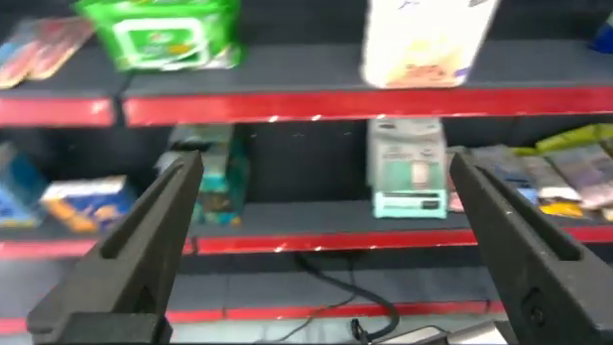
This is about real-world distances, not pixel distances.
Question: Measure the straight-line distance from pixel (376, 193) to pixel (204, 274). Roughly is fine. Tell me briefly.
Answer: About 63 cm apart.

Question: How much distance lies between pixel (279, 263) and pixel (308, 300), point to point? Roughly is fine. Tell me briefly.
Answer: Looks like 16 cm.

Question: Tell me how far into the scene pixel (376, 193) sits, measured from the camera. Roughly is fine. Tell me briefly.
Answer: I'd estimate 81 cm.

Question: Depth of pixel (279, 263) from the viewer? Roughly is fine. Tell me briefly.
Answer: Its depth is about 110 cm.

